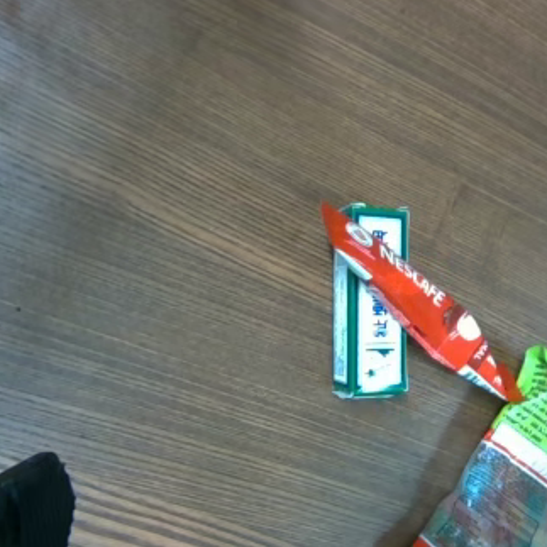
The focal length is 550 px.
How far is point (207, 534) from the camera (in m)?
0.27
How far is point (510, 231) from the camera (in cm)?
33.6
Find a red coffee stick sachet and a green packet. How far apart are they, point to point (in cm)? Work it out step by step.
Red coffee stick sachet: at (434, 319), depth ≈ 28.3 cm
Green packet: at (520, 534), depth ≈ 31.4 cm
Gap in the image plane ≈ 13.7 cm
Depth gap = 31.4 − 28.3 = 3.1 cm
Distance = √(gap in the image plane² + depth gap²) = √(13.7² + 3.1²) = 14.0 cm
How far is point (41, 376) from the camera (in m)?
0.25
